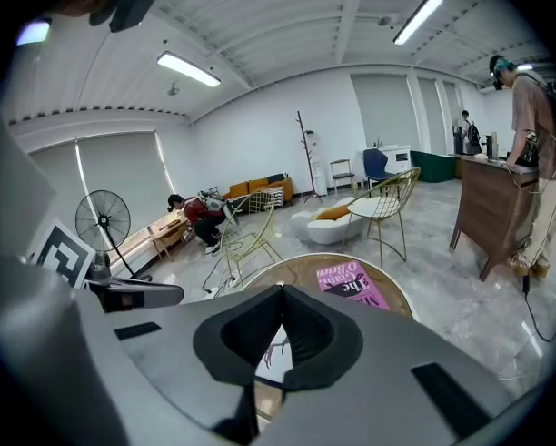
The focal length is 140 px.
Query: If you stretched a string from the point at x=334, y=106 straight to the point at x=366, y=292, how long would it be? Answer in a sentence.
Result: The distance separating the point at x=334, y=106 and the point at x=366, y=292 is roughly 3.30 m.
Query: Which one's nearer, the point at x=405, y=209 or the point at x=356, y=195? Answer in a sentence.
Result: Between the point at x=405, y=209 and the point at x=356, y=195, the lens is nearest to the point at x=405, y=209.
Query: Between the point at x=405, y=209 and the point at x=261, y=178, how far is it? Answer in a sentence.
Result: The straight-line distance between the point at x=261, y=178 and the point at x=405, y=209 is 2.96 m.
